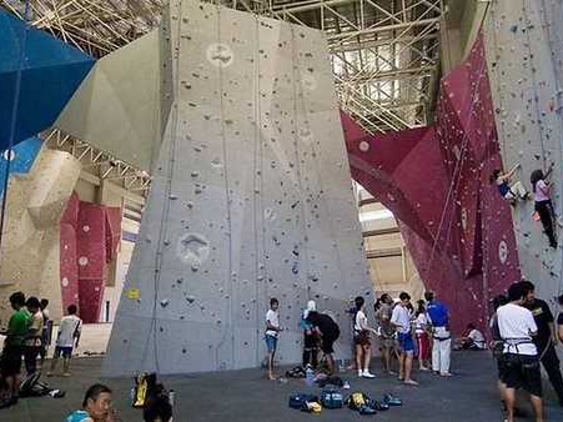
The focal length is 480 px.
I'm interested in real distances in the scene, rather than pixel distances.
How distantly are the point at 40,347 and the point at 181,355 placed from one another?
6.07 ft

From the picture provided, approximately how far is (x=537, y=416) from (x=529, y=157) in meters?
3.56

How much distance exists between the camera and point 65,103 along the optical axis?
26.4 ft

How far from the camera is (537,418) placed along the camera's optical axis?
3.49 metres

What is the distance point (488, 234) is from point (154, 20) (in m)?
11.6

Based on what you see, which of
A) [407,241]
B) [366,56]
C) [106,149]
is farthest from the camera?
[366,56]

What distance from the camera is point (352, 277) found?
8.42 meters

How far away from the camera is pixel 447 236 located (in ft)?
36.1

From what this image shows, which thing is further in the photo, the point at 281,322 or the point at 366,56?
the point at 366,56

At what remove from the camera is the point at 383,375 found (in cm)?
649

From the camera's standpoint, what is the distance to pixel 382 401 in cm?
467

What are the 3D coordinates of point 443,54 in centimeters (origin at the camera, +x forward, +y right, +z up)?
(1336, 448, 433)

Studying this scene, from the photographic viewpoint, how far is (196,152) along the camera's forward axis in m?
7.39

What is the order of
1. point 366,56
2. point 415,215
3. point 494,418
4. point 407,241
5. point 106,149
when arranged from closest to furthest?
1. point 494,418
2. point 106,149
3. point 415,215
4. point 407,241
5. point 366,56

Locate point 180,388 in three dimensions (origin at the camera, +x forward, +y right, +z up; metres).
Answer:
(5.34, -1.13, -1.98)

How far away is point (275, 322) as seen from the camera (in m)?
6.33

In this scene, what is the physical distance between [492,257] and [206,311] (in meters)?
4.87

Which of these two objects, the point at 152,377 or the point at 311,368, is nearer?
the point at 152,377

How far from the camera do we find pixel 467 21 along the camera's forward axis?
12190 millimetres

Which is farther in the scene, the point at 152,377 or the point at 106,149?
the point at 106,149

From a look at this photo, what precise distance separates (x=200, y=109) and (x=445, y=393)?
5.28 metres

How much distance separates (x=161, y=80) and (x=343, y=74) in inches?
429

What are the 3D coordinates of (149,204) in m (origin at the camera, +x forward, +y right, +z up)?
(6.86, -1.89, 0.10)
